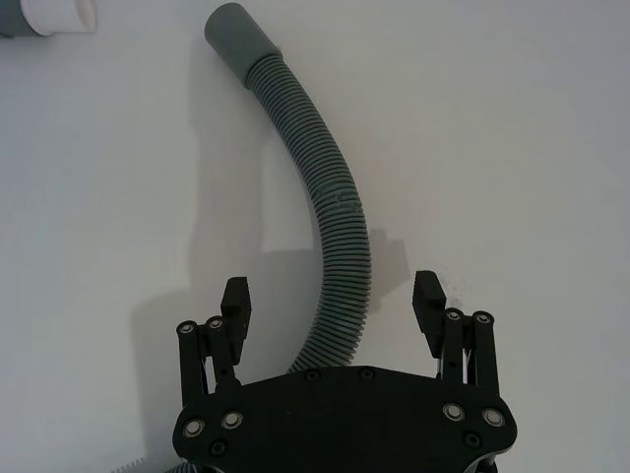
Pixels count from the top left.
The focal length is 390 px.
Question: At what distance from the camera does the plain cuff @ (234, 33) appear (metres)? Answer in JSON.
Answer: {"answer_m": 0.193}

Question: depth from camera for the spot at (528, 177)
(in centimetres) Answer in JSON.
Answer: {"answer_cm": 19.5}

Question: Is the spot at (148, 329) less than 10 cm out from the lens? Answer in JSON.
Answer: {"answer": false}

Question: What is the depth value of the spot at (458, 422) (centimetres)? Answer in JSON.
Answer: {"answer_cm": 10.2}

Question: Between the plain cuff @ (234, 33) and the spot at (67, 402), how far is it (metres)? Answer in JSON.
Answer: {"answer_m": 0.198}

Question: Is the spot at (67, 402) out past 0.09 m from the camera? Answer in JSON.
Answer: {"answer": true}

